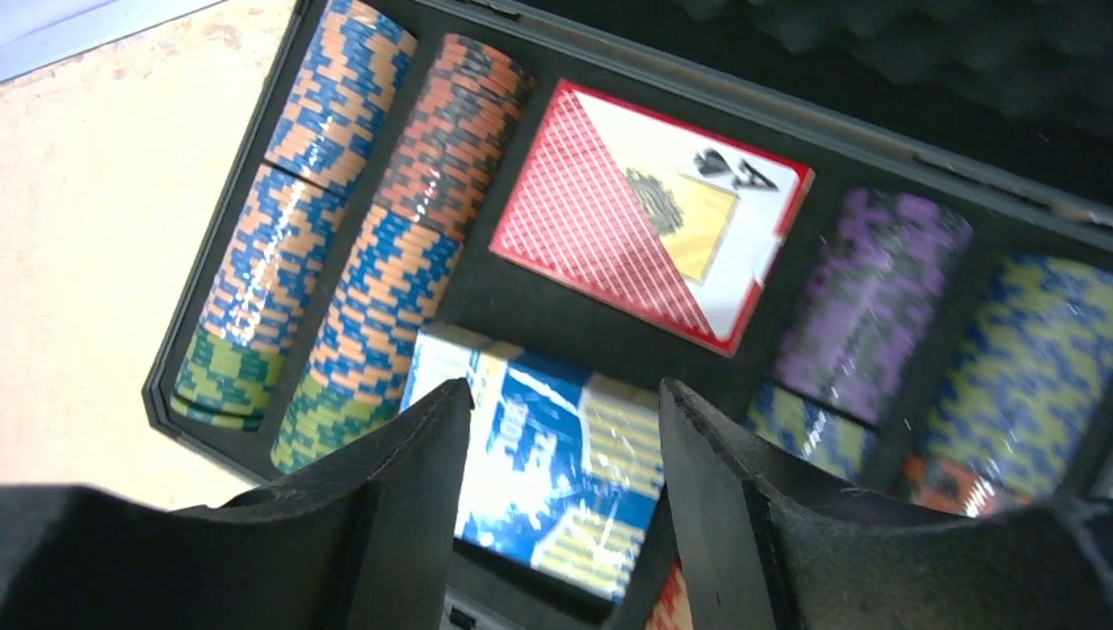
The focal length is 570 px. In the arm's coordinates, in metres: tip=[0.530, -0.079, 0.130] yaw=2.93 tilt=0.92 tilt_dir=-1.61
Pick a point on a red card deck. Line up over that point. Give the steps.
Red card deck: at (645, 210)
Spot straight below the gripper: (585, 414)
Gap right in the image ≈ 0.019 m
Gap up in the image ≈ 0.068 m
Image right, in the arm's axes = (cos(yaw), sin(yaw)) = (cos(2.93), sin(2.93)) = (-0.978, 0.210)
Image up, in the arm's axes = (-sin(yaw), cos(yaw)) = (-0.210, -0.978)
Move = gap right × image right + gap up × image up = 0.019 × (-0.978, 0.210) + 0.068 × (-0.210, -0.978) = (-0.033, -0.063) m
Goal = tip + move = (0.530, -0.079) + (-0.033, -0.063) = (0.497, -0.142) m
Distance to move = √((-0.033)² + (-0.063)²) = 0.071 m
Already lined up (within 0.02 m)? 0.071 ≥ 0.02, so no
